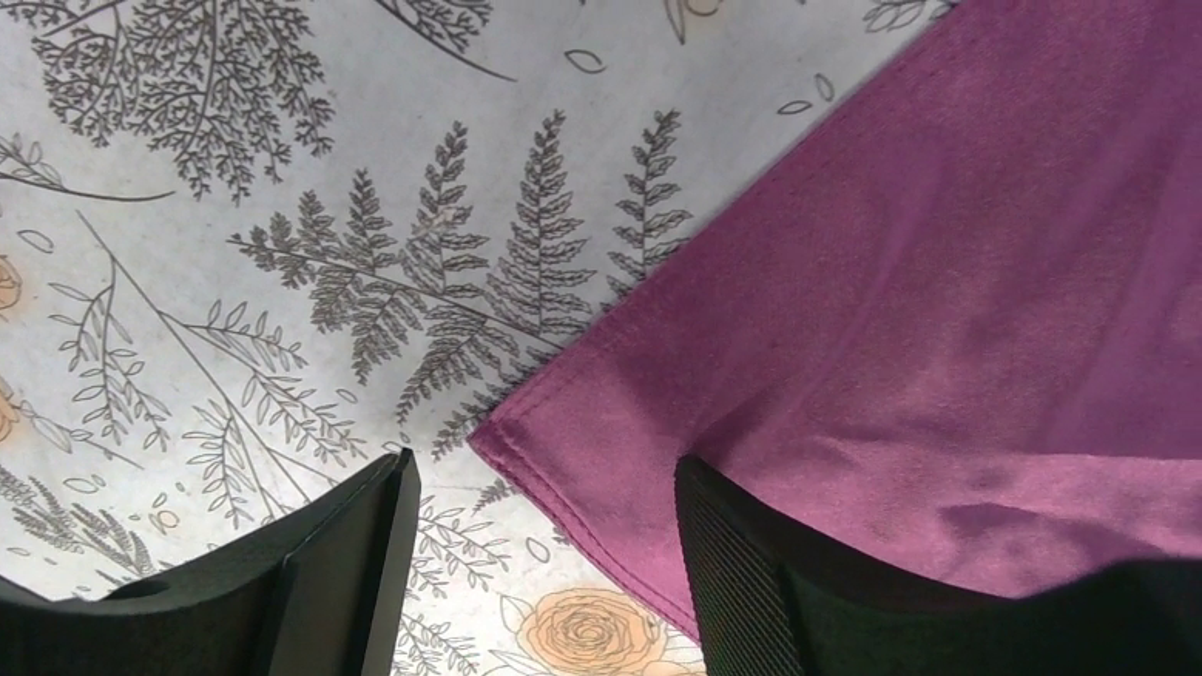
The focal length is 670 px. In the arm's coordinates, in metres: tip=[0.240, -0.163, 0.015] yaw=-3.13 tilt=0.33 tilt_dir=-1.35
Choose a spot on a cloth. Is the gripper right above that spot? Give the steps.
Cloth: at (909, 343)
Spot straight below the gripper: (543, 447)
Gap right in the image ≈ 0.073 m
Gap up in the image ≈ 0.031 m
Image right, in the arm's axes = (cos(yaw), sin(yaw)) = (cos(-3.13), sin(-3.13)) = (-1.000, -0.012)
Image up, in the arm's axes = (-sin(yaw), cos(yaw)) = (0.012, -1.000)
Move = gap right * image right + gap up * image up = 0.073 * (-1.000, -0.012) + 0.031 * (0.012, -1.000) = (-0.073, -0.032) m
New position = tip + move = (0.240, -0.163) + (-0.073, -0.032) = (0.167, -0.195) m
Length of the move = sqrt((-0.073)^2 + (-0.032)^2) = 0.080 m
Lined up (within 0.02 m)? 0.080 >= 0.02, so no
